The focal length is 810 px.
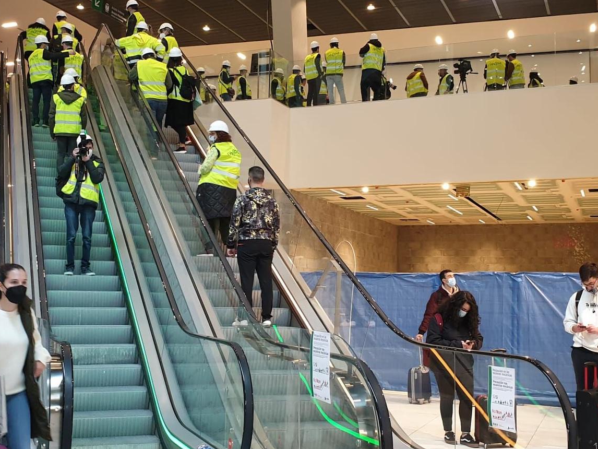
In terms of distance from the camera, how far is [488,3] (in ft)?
73.4

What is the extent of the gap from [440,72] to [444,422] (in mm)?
11664

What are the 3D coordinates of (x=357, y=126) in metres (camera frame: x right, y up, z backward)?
(1.22, 2.07, -17.23)

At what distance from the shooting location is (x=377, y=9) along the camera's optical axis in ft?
75.2

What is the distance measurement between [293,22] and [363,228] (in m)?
7.23

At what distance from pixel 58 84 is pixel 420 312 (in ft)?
24.4

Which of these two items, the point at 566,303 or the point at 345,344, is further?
the point at 566,303

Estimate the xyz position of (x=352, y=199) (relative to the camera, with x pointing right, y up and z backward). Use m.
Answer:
(1.29, 0.61, -19.96)

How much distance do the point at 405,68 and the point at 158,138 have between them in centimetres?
836

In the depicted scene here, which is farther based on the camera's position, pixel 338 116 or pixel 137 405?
pixel 338 116

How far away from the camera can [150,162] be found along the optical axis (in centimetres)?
1061

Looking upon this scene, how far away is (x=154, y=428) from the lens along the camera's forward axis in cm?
737

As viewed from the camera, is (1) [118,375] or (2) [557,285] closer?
(1) [118,375]

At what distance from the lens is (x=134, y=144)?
36.8 feet

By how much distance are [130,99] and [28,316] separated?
7.90 metres

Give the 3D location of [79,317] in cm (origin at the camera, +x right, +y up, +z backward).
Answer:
(-237, -100, -862)

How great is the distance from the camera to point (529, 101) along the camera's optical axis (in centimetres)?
1601

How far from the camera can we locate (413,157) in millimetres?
16766

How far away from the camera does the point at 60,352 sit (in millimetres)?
5747

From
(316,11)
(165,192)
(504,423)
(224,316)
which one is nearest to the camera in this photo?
(504,423)

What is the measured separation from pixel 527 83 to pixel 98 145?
8.64 meters

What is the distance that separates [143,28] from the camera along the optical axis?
524 inches

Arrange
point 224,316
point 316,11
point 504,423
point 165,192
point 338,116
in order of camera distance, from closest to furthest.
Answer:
point 504,423 < point 224,316 < point 165,192 < point 338,116 < point 316,11
